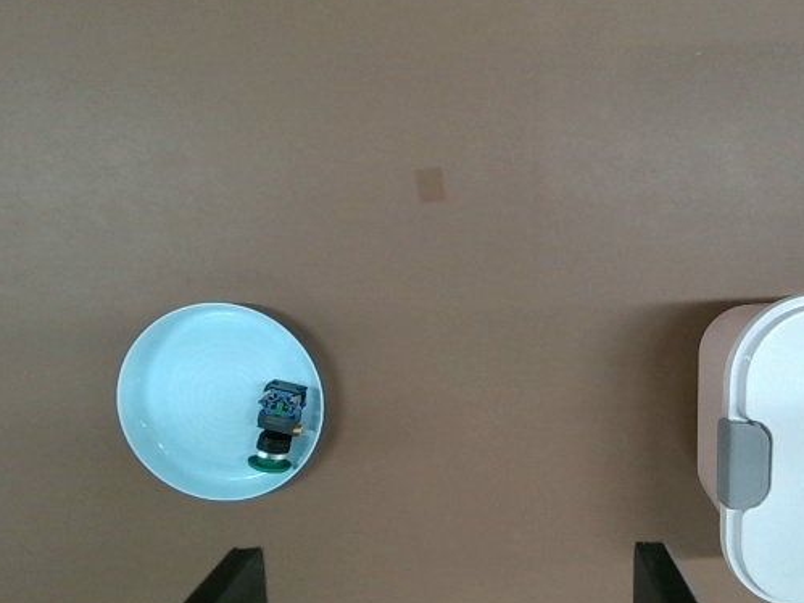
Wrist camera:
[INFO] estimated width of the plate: 18.2 cm.
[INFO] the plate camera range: 56.8 cm.
